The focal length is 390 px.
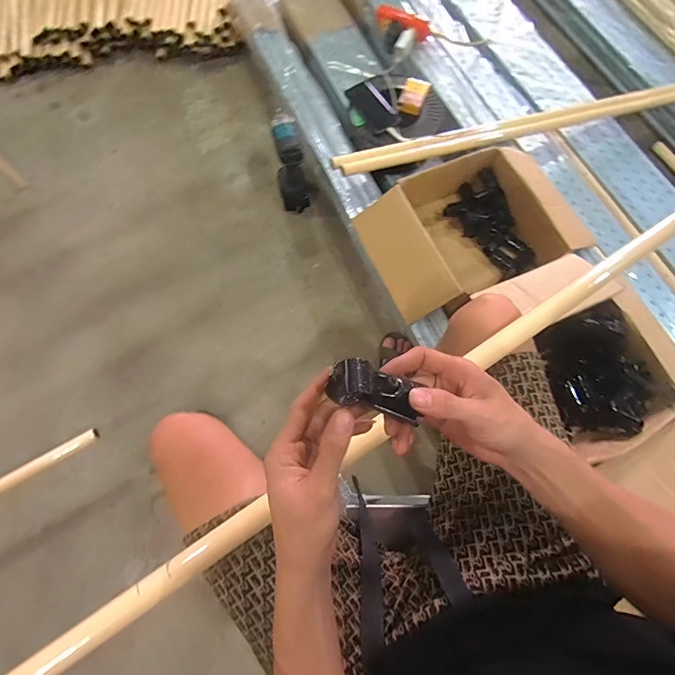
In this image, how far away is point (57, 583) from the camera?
81.9 cm

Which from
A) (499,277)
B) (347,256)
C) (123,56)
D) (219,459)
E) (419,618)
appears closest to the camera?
(419,618)

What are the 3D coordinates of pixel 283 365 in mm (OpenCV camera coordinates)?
(-137, 70, 978)

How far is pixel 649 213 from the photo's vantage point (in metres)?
1.026

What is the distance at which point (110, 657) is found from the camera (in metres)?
0.772

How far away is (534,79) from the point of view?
116.0cm

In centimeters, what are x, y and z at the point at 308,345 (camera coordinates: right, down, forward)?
(-7.3, 2.1, 99.3)

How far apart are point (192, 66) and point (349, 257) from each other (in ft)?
2.783

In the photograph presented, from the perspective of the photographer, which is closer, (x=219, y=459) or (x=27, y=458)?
(x=219, y=459)

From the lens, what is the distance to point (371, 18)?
3.716ft

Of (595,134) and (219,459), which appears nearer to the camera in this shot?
(219,459)

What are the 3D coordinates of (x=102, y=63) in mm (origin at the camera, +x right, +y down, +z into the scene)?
(-764, -893, 1270)

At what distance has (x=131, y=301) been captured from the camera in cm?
103.2

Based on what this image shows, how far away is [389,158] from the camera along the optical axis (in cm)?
92.9

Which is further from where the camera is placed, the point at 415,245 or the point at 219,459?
the point at 415,245

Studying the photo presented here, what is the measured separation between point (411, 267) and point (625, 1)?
121.9 centimetres

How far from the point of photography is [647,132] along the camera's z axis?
1170 millimetres

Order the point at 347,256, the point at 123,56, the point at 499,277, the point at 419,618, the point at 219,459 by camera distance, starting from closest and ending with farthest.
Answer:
the point at 419,618
the point at 219,459
the point at 499,277
the point at 347,256
the point at 123,56

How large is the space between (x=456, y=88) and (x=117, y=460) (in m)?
1.258

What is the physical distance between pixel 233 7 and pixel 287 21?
6.79 inches

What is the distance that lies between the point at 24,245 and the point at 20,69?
0.666 m

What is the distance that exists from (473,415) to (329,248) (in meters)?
0.834

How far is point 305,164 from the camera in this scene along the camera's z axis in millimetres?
1054
